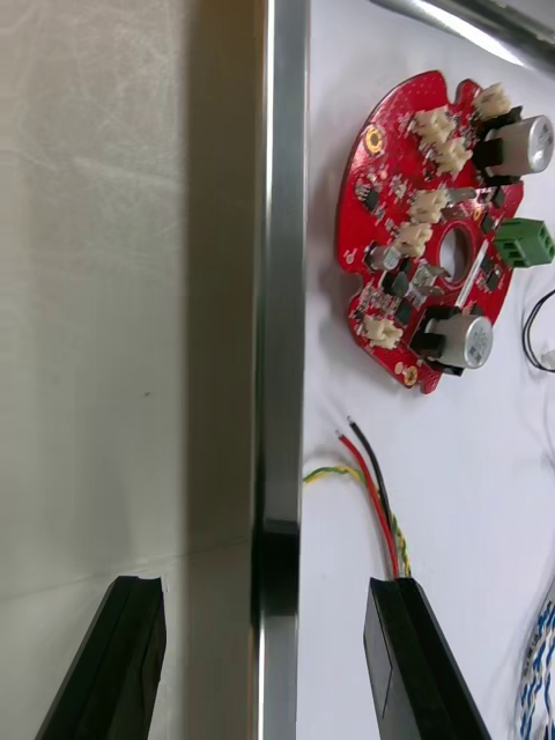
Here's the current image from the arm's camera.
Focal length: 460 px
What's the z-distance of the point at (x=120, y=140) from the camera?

about 0.107 metres

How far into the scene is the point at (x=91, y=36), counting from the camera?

about 0.101 metres

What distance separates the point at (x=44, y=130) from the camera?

about 0.099 metres

